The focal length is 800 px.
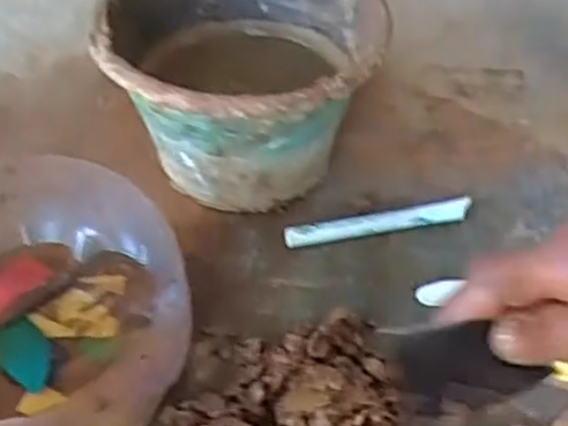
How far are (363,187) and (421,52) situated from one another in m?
0.224

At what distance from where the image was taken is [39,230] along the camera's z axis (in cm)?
67.7

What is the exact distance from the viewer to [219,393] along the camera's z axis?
609 millimetres

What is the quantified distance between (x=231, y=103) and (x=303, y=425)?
0.241m

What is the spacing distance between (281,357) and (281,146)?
175mm

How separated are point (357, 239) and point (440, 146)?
143 mm

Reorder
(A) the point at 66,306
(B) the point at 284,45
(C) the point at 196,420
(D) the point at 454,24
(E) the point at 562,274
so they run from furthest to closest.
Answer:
(D) the point at 454,24, (B) the point at 284,45, (A) the point at 66,306, (C) the point at 196,420, (E) the point at 562,274

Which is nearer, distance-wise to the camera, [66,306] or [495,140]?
[66,306]

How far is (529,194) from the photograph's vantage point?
29.66 inches

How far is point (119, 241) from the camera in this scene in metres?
0.657

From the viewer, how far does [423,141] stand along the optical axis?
2.612 feet

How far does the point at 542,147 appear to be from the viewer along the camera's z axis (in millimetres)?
807

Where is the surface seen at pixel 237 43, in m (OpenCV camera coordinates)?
(-0.046, -0.168, 0.804)

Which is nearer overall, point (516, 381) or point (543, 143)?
point (516, 381)

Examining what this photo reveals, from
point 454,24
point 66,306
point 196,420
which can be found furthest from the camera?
point 454,24

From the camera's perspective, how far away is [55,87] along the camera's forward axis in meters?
0.888

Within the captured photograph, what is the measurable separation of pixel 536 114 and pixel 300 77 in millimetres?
246

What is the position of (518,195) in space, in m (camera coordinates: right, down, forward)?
(0.218, -0.016, 0.752)

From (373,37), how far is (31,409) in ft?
1.330

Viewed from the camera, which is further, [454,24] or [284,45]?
[454,24]

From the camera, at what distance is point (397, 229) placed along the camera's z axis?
72.9 centimetres

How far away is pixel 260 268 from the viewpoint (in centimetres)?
70.4

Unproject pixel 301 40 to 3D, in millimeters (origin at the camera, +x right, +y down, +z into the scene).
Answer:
(18, -171, 808)
